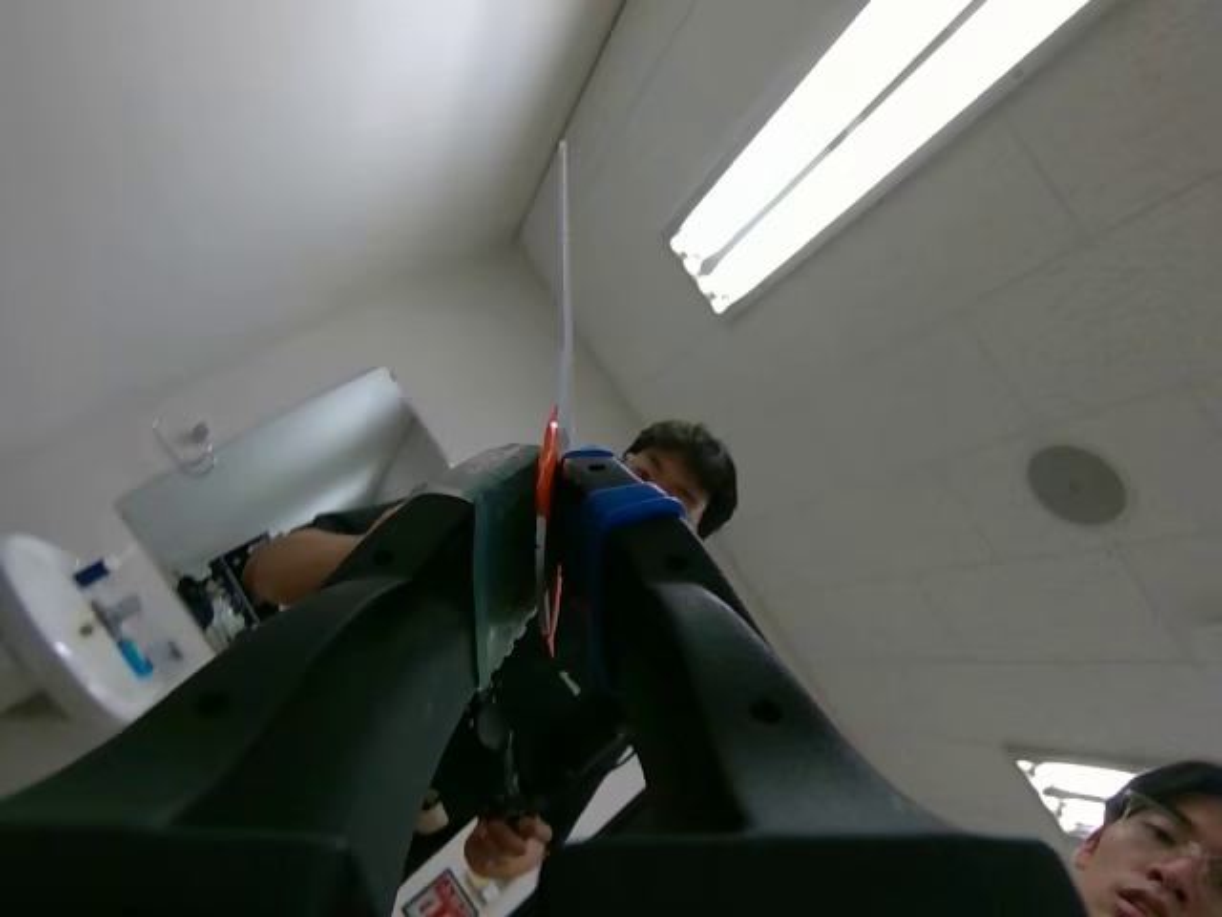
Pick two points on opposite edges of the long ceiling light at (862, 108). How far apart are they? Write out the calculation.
Real span ≈ 25.5 cm
Edge pixels: (821, 61), (908, 160)
Span in pixels = √((908 - 821)² + (160 - 61)²) = 132 px
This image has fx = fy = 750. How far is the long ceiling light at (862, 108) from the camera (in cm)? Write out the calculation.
Distance from the camera = focal length × real span / span in pixels = 750 × 25.5 / 132 = 144.9 cm
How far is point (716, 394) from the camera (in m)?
2.275
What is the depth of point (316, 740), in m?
0.064
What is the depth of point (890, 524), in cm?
202.0
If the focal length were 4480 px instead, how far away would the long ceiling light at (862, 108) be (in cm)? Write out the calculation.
Distance from the camera = focal length × real span / span in pixels = 4480 × 25.5 / 132 = 865.5 cm
